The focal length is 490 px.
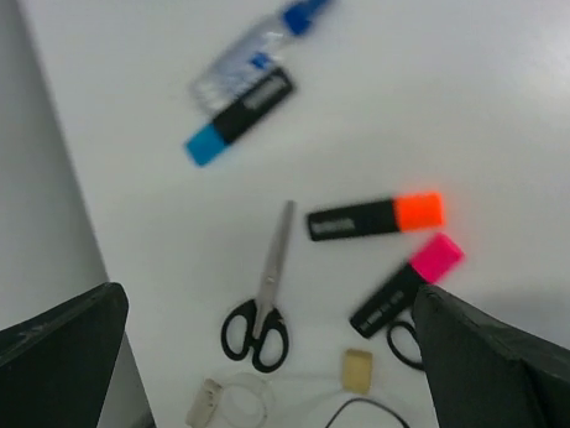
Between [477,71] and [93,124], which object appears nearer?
[477,71]

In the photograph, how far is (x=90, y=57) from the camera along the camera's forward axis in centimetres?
44.3

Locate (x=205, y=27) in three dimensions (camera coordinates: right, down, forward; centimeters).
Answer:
(-6.4, -15.1, 39.9)

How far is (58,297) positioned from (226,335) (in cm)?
21.1

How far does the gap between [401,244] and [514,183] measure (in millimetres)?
91

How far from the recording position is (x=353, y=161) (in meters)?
0.375

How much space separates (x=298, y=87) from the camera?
380 mm

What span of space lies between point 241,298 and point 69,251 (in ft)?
0.777

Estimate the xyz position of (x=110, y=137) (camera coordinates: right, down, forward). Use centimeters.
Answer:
(-16.2, -7.0, 45.1)

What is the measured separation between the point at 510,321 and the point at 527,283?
0.031 m

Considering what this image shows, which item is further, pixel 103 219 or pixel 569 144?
pixel 103 219

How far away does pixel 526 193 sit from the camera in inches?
13.24

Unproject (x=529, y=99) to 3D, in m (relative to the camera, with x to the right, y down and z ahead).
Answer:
(0.164, -0.077, 0.326)

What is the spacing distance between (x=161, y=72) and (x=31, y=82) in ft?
0.689

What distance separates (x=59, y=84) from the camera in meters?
0.462

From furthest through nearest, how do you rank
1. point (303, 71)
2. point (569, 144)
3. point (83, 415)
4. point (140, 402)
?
point (140, 402) > point (303, 71) > point (569, 144) > point (83, 415)

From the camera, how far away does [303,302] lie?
41.1cm

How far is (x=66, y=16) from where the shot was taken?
445 millimetres

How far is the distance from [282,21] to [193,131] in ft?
0.402

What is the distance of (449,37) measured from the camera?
33.7 centimetres

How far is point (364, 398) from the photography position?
406 millimetres

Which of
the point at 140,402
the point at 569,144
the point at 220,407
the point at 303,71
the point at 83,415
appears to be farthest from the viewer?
the point at 140,402
